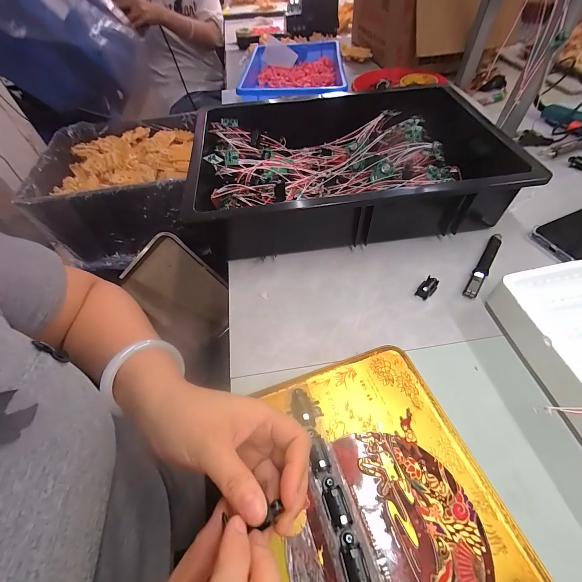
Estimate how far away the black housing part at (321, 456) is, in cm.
25.2
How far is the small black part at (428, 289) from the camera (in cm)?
36.8
